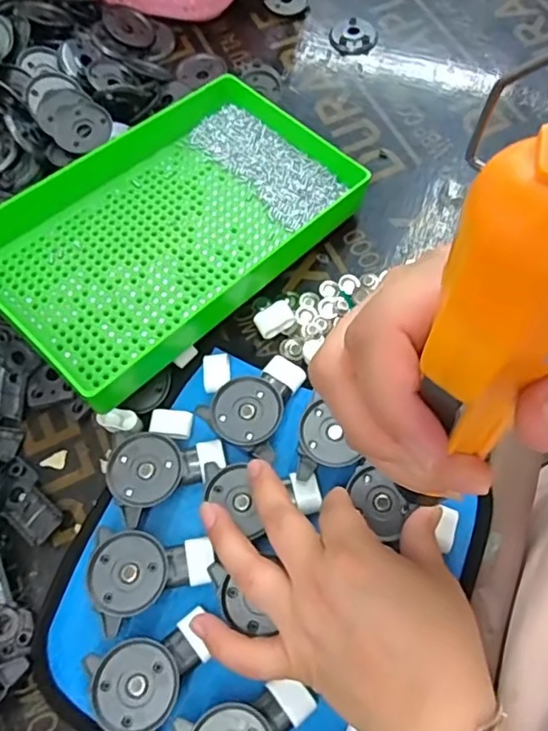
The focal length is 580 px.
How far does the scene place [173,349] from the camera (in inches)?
14.94

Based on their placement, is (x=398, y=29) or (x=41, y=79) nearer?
(x=41, y=79)

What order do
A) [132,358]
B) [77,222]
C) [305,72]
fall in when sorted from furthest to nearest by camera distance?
1. [305,72]
2. [77,222]
3. [132,358]

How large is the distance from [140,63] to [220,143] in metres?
0.130

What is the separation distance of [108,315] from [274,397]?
12.0cm

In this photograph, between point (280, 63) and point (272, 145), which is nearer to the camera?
point (272, 145)

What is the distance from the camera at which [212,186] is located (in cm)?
42.9

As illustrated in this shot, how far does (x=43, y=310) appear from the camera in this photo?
377 mm

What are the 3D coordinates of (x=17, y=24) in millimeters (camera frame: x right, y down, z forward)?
(-202, -270, 472)

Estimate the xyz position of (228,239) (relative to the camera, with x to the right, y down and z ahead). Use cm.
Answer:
(-3.1, -8.8, 40.6)

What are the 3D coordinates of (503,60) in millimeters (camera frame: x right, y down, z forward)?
(196, -260, 482)

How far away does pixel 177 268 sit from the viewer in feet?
1.292

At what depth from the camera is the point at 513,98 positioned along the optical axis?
1.527 ft

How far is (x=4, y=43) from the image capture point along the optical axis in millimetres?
465

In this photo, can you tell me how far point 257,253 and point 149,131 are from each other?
136 millimetres

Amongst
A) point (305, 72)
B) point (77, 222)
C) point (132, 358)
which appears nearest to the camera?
point (132, 358)

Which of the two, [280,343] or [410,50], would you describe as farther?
[410,50]

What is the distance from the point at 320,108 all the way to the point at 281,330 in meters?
0.213

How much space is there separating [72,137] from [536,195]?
1.359 feet

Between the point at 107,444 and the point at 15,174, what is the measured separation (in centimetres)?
21.1

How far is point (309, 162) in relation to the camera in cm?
43.1

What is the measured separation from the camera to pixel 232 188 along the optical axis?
1.404 ft

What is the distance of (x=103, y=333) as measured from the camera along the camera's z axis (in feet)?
1.215
